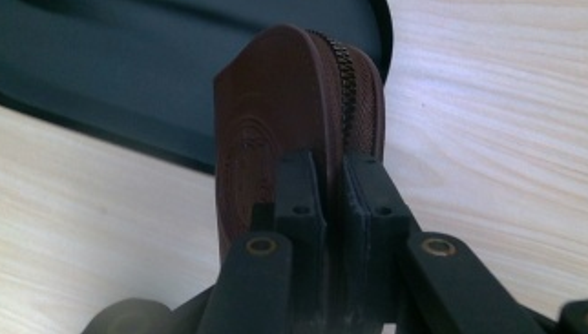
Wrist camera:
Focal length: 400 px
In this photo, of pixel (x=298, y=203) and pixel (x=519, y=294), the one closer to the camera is pixel (x=298, y=203).
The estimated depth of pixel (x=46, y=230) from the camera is 265 mm.
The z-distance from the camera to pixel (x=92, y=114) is 257 mm.
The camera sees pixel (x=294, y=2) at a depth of 242 mm.
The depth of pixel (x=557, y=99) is 242 mm.
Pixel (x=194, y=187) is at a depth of 257 mm.
